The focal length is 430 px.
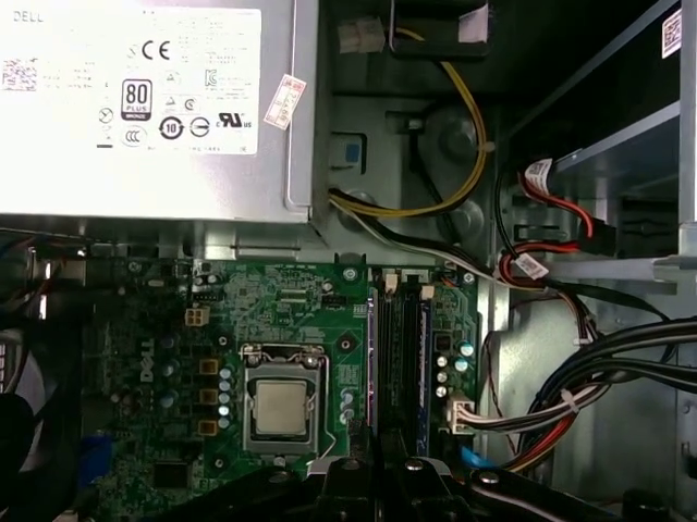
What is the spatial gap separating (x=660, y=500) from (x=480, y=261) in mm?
176

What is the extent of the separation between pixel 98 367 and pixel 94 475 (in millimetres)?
62

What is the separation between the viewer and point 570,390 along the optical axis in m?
0.213

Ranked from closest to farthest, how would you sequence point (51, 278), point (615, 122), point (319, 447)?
point (615, 122)
point (51, 278)
point (319, 447)

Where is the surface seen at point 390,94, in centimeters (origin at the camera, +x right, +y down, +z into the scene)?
(2.7, -10.9, 27.2)

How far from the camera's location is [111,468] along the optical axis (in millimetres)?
261

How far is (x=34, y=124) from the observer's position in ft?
0.402

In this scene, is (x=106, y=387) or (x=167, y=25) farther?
(x=106, y=387)

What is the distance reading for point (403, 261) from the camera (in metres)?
0.269

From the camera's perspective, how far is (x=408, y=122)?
0.274 m

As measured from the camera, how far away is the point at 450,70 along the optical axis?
0.657 feet

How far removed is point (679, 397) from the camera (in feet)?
0.931

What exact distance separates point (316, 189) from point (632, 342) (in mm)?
166

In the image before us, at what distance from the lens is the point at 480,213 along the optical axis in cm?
27.3

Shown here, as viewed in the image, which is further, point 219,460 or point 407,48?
point 219,460

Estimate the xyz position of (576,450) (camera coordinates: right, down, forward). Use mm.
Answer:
(152, 122, 282)

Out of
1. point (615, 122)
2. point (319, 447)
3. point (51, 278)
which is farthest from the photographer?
point (319, 447)

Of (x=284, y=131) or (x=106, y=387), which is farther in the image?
(x=106, y=387)

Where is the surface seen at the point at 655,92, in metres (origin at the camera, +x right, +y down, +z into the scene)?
(0.102, -0.058, 0.141)

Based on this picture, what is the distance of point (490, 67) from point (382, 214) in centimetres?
9.3

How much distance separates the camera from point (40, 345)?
7.45 inches

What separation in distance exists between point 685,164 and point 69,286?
269 millimetres

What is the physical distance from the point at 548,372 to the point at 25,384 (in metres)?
0.285
